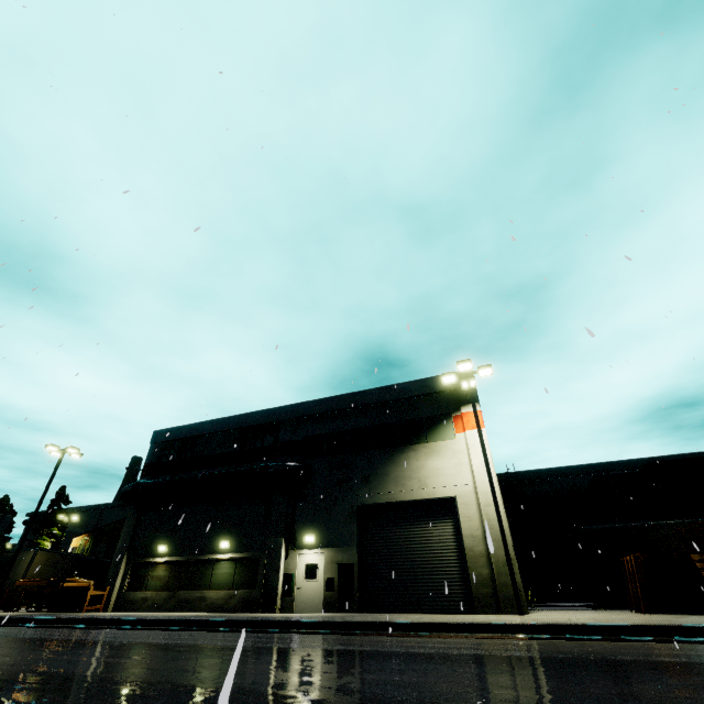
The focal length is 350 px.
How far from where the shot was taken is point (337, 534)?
17719 millimetres

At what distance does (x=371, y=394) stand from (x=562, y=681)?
16913 mm

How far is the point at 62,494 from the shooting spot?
163 ft

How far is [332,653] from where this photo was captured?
6.48 m

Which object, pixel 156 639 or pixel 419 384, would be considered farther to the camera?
pixel 419 384

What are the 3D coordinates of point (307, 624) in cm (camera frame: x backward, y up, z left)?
(-1040, -804, 132)

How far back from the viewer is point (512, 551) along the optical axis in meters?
14.6

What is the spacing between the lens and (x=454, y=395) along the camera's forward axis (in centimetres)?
1934

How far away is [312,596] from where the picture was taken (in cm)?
1667

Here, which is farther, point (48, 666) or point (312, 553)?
point (312, 553)

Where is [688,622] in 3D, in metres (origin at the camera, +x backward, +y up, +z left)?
(-8.83, -6.77, -8.43)

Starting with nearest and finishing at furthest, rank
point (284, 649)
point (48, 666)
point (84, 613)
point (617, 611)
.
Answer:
point (48, 666) → point (284, 649) → point (617, 611) → point (84, 613)

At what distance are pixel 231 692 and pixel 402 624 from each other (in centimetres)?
722

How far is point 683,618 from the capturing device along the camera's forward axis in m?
9.98

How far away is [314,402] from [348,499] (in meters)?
6.38

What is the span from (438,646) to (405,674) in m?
3.37

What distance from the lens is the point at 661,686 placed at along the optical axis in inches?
156

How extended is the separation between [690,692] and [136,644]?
33.4 ft

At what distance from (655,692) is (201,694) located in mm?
4859

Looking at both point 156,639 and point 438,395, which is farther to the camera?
point 438,395

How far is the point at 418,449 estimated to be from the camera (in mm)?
18484

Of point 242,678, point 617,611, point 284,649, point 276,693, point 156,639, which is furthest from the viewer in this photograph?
point 617,611

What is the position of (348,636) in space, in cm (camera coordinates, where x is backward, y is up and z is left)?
(-932, -753, 10)
